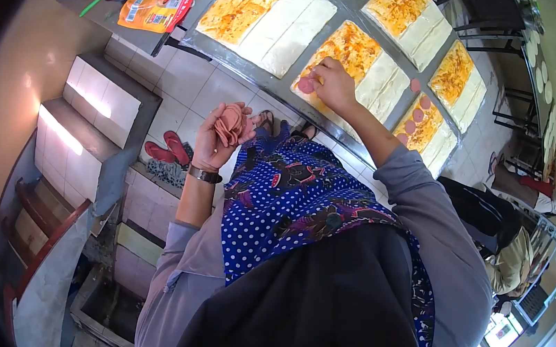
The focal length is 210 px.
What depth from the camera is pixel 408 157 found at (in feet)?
1.05

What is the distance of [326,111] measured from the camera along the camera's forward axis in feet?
1.63

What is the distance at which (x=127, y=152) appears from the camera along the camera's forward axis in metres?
1.06

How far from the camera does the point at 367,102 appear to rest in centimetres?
48.3

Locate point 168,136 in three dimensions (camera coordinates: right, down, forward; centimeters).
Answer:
(-70.4, -23.7, 122.4)

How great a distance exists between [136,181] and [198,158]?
116.7 centimetres

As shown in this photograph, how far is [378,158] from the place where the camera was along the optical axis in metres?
0.37

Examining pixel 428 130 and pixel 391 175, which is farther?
pixel 428 130

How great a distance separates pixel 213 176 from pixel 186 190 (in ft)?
0.19

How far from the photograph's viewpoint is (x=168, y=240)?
36.1 centimetres

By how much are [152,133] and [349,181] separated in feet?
4.41

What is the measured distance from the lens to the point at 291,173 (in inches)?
12.87

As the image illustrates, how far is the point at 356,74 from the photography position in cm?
45.5

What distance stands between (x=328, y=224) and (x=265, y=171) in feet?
0.55

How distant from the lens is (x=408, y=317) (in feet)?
0.37

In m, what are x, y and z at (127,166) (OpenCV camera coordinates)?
(-1.017, -0.058, 1.162)

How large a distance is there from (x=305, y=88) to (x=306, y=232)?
1.216ft

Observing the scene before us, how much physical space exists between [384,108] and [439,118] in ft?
0.73

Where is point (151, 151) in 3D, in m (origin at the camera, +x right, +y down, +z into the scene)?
(-0.868, -0.154, 1.266)
